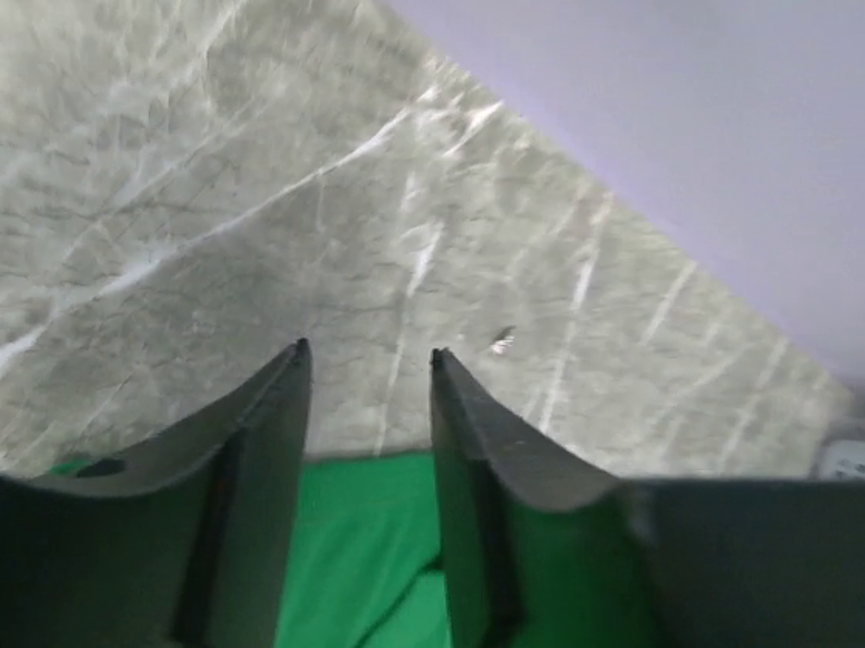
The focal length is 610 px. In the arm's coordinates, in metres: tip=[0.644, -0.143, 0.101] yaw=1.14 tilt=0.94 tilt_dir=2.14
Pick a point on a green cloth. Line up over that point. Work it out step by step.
Green cloth: pixel (362, 594)
Spot straight below the gripper: (253, 317)
Error right in the picture: about 0.046 m
Error up in the picture: about -0.122 m
Picture right, in the arm's axes = (cos(yaw), sin(yaw)) = (cos(1.14), sin(1.14)) = (0.418, 0.909)
Picture up, in the arm's axes = (-sin(yaw), cos(yaw)) = (-0.909, 0.418)
Move = error right * picture right + error up * picture up = 0.046 * (0.418, 0.909) + (-0.122) * (-0.909, 0.418) = (0.130, -0.009) m
New position = tip + move = (0.644, -0.143) + (0.130, -0.009) = (0.774, -0.152) m
Distance to move = sqrt(0.130^2 + (-0.009)^2) = 0.130 m
Already lined up (within 0.02 m)? 0.130 >= 0.02, so no
